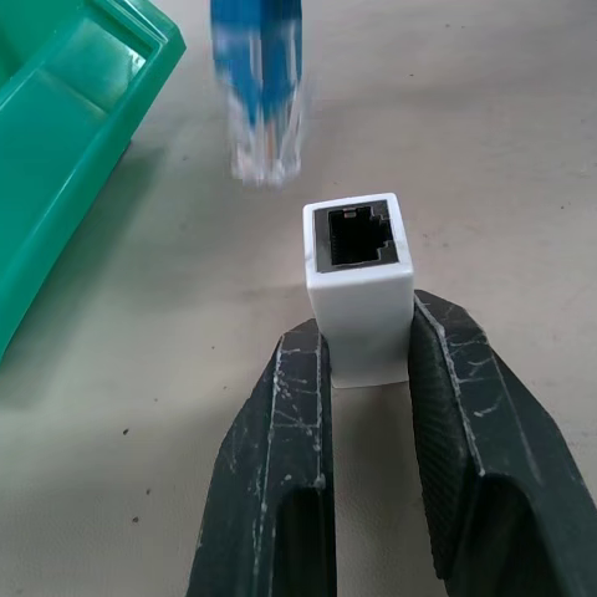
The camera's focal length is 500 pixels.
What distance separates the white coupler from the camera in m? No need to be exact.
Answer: around 0.08 m
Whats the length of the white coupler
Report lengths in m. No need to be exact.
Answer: around 0.04 m
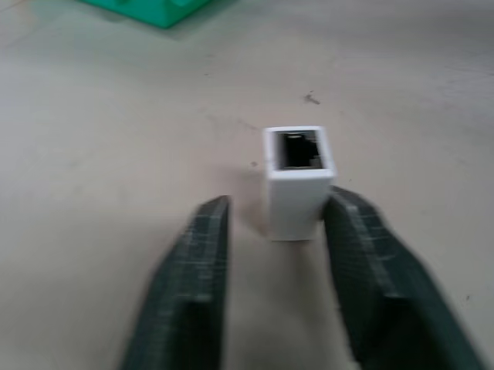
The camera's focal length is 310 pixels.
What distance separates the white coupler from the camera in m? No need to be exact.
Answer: around 0.08 m
